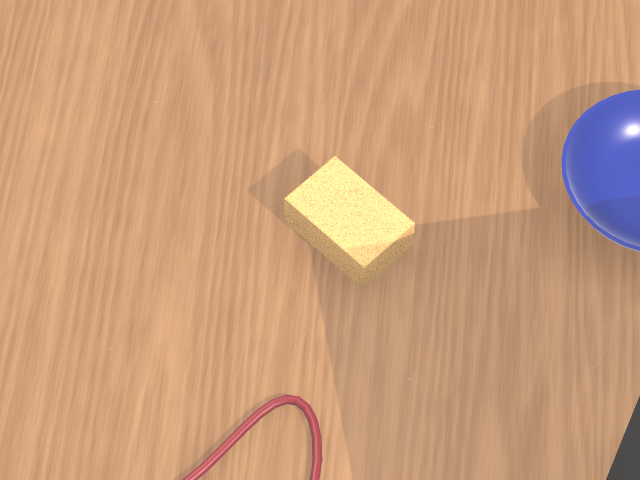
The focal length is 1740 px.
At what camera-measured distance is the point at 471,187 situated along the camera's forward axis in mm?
1172

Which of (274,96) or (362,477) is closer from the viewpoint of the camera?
(362,477)

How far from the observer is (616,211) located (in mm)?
1159

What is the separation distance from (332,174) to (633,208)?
0.665 ft

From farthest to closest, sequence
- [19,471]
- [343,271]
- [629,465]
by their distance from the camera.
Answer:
[343,271]
[19,471]
[629,465]

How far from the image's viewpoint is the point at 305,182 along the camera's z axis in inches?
44.76

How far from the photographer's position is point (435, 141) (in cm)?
119.0

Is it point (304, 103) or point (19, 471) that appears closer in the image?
point (19, 471)

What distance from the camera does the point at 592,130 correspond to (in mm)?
1172

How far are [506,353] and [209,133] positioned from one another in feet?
0.840

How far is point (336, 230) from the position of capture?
111.9 cm

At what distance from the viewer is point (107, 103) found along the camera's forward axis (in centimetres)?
120.3

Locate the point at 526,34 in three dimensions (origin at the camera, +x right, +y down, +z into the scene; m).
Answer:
(0.147, -0.146, 1.236)

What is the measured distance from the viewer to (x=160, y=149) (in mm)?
1185

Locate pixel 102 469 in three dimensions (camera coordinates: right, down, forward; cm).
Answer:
(-13.3, 14.1, 106.8)

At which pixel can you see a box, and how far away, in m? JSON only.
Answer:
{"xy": [349, 222], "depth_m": 1.122}

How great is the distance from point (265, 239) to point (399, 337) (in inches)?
4.44

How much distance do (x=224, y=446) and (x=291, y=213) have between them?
0.541 feet
